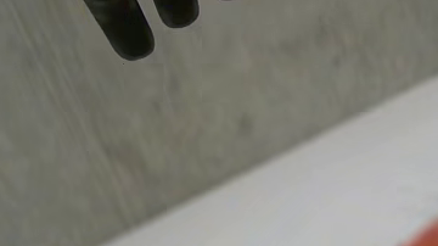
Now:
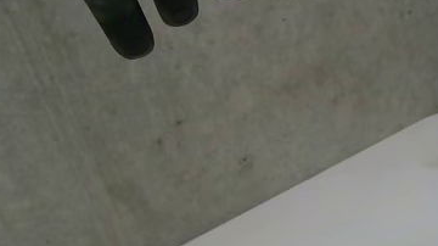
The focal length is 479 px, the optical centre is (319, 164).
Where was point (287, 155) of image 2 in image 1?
[287, 116]
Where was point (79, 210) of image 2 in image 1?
[78, 170]
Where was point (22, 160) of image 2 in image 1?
[19, 120]
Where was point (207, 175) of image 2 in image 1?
[205, 136]
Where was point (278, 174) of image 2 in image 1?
[277, 135]
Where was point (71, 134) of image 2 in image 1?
[66, 95]
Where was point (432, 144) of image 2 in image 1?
[434, 104]
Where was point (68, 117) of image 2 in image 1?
[63, 78]
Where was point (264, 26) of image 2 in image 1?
out of view
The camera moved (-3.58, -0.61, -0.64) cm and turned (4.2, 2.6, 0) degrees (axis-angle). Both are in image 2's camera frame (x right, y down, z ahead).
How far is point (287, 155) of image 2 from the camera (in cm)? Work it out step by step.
In image 1: (287, 116)
Lens distortion: small
Corrected for the turn = (287, 116) rotated by (-4.2, -2.6, 0) degrees = (265, 151)
Shift in x = 265 - 287 = -22 px
Pixels from centre = 265 - 319 = -54 px
Depth = (focal length * move right - pixels from centre * move ahead) / shift = (479 * (-3.58) - (-54) * (-0.64)) / (-22) = (-1714.82 - 34.56) / (-22) = -1749.38 / (-22) = 79.5 cm
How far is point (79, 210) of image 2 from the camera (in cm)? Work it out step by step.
In image 1: (78, 170)
Lens distortion: small
Corrected for the turn = (78, 170) rotated by (-4.2, -2.6, 0) degrees = (49, 206)
Shift in x = 49 - 79 = -30 px
Pixels from centre = 49 - 319 = -270 px
Depth = (focal length * move right - pixels from centre * move ahead) / shift = (479 * (-3.58) - (-270) * (-0.64)) / (-30) = (-1714.82 - 172.8) / (-30) = -1887.62 / (-30) = 62.9 cm
